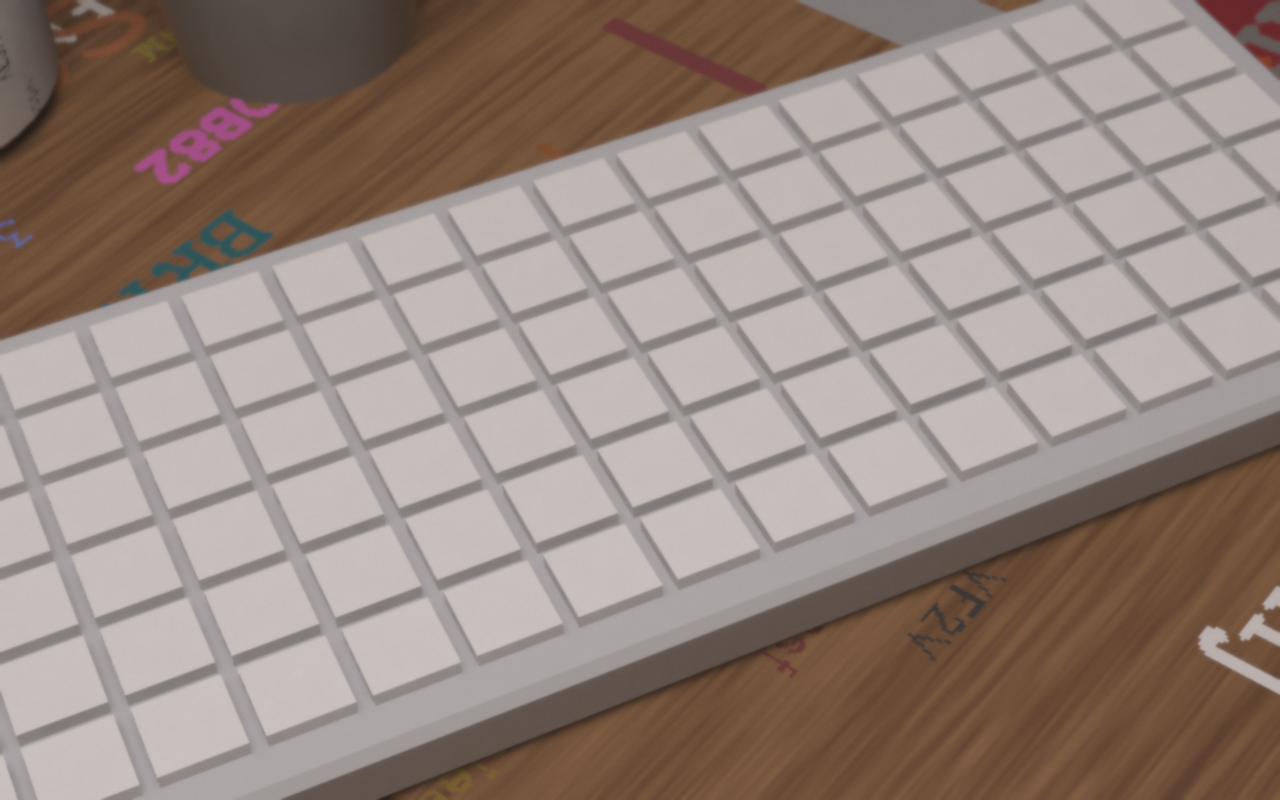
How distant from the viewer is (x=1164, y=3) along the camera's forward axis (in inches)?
20.98

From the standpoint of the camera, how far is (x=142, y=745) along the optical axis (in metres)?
0.406

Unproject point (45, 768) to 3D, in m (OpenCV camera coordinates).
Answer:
(-0.099, 0.061, 0.400)

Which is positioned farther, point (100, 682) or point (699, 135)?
point (699, 135)

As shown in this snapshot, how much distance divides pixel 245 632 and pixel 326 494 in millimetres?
34

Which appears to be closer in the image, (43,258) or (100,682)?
(100,682)

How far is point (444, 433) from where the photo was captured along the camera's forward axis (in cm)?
45.0

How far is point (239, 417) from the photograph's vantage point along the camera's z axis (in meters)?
0.459

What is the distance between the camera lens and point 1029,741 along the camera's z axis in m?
0.416

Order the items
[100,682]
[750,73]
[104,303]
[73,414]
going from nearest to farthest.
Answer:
[100,682] < [73,414] < [104,303] < [750,73]

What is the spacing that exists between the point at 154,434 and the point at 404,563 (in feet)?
0.196

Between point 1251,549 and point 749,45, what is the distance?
0.589 ft

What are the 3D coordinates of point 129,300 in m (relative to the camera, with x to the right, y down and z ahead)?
(-0.102, -0.020, 0.484)

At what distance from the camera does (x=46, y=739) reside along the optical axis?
40.4cm

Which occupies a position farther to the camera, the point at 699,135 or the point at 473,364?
the point at 699,135

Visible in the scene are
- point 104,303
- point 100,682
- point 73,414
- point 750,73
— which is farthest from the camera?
point 750,73

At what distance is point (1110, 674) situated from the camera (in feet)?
1.396

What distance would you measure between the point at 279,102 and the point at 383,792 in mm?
196

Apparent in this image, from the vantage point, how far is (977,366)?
0.461 m

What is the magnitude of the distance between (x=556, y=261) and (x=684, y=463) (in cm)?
6.1

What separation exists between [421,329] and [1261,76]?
7.51 inches

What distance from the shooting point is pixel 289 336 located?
0.471 meters

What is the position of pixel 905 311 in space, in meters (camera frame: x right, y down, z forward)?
(0.051, -0.017, 0.468)
